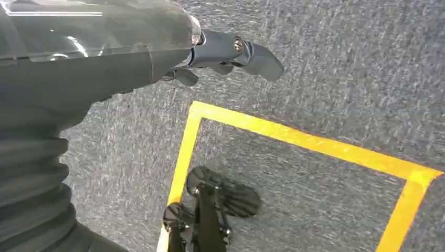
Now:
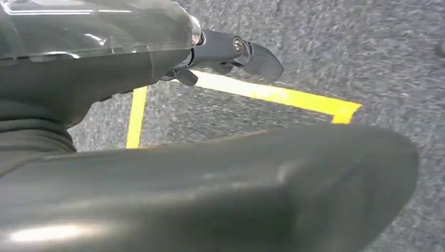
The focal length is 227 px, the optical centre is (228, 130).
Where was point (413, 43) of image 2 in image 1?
out of view
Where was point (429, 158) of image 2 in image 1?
out of view
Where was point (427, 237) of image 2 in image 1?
out of view
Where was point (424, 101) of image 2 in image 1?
out of view
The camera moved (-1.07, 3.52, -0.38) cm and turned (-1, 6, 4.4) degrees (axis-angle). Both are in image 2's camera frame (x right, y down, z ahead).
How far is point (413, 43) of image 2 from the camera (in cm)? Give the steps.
Match in image 1: out of view, so can't triangulate
Depth by eye ~ 24.4 cm
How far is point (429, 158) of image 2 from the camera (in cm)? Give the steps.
Match in image 1: out of view, so can't triangulate
Depth by eye ~ 26.4 cm
